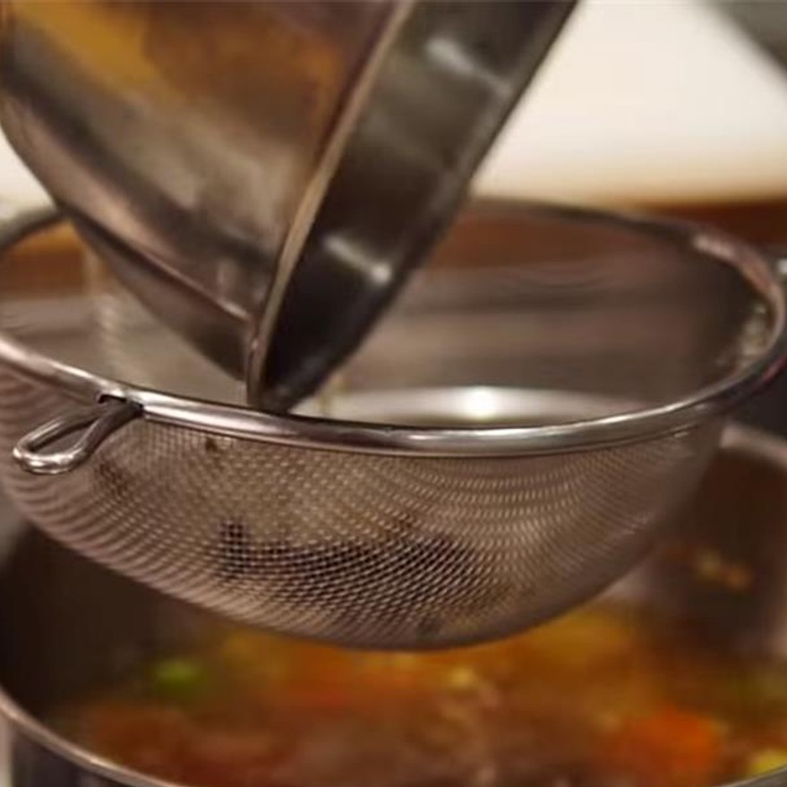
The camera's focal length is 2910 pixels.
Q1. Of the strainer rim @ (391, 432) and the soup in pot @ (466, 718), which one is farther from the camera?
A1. the soup in pot

